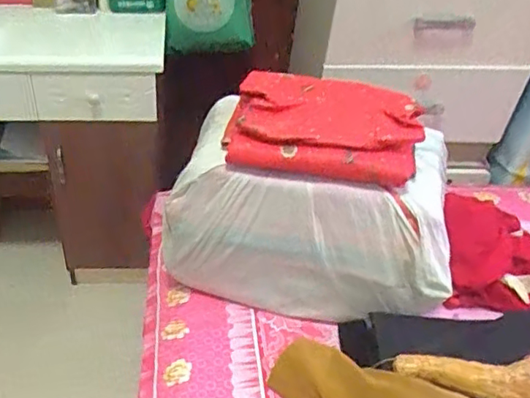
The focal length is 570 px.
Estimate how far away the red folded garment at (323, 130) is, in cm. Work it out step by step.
Opposite edges: (233, 113), (424, 140)
Real span ≈ 31.2 cm
Apparent span = √((424 − 233)² + (140 − 113)²) = 193 px
Distance = focal length × real span ÷ apparent span = 570 × 31.2 ÷ 193 = 92.1 cm
